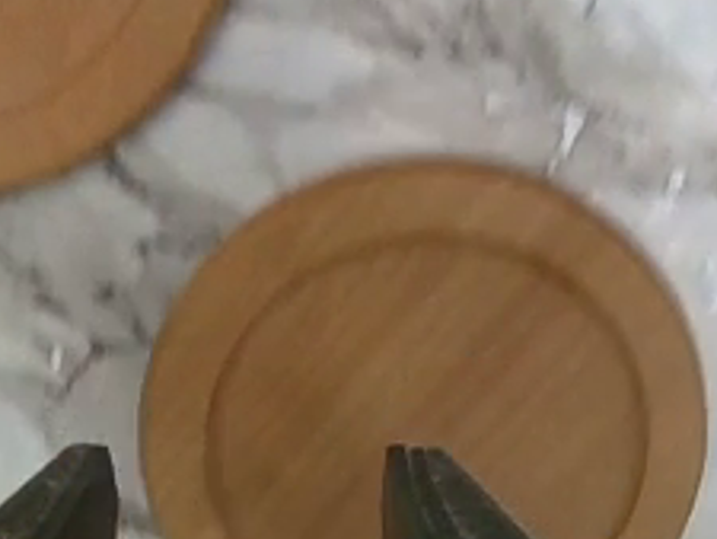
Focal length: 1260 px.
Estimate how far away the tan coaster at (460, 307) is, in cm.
20.0
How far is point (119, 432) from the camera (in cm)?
20.4
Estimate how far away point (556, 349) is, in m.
0.196
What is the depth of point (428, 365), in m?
0.196
